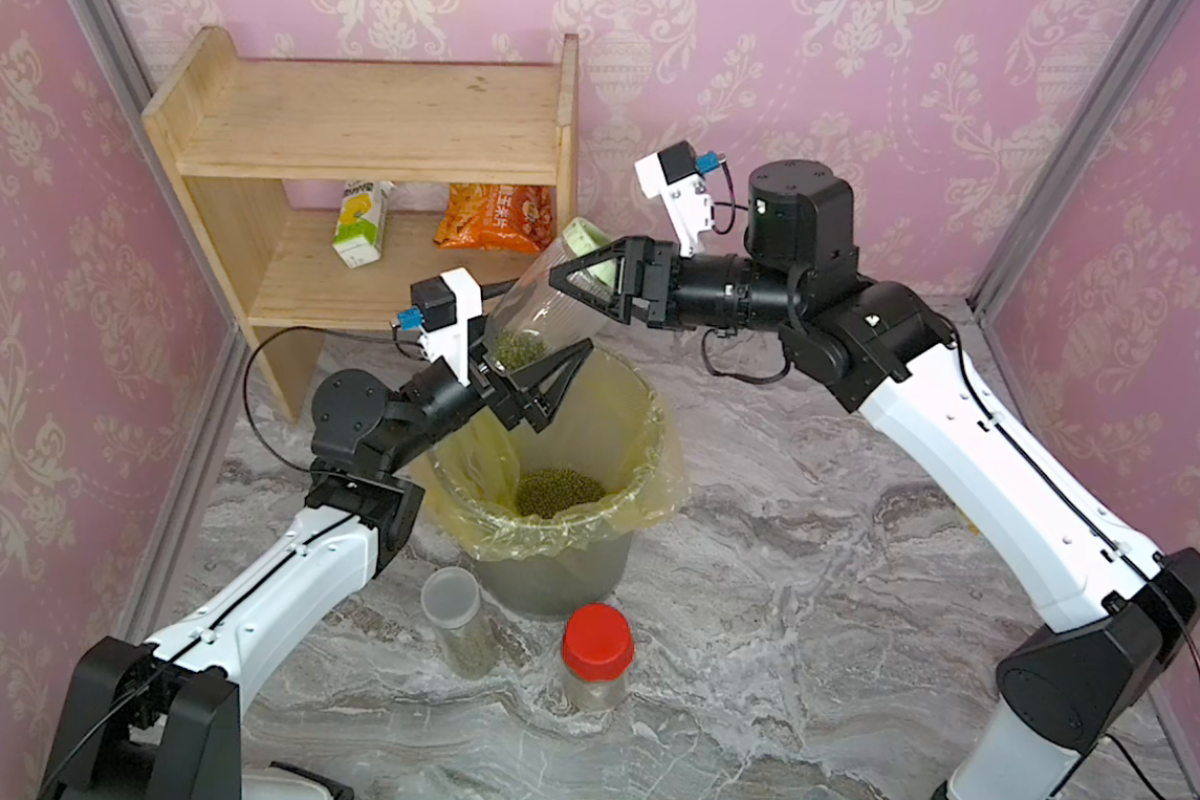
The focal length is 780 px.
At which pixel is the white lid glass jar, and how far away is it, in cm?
(451, 597), 74.2 cm
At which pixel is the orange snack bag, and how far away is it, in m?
(473, 216), 0.972 m
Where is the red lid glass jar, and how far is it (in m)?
(598, 642), 0.761 m
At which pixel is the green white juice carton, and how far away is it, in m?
(363, 206), 0.971 m
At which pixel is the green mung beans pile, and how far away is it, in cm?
(540, 493), 97.2 cm
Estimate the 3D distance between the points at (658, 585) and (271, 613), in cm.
53.6
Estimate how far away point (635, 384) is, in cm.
79.5
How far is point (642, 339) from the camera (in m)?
1.180
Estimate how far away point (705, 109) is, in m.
1.003
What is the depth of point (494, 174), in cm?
75.1
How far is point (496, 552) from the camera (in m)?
0.682
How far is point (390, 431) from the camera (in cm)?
59.3
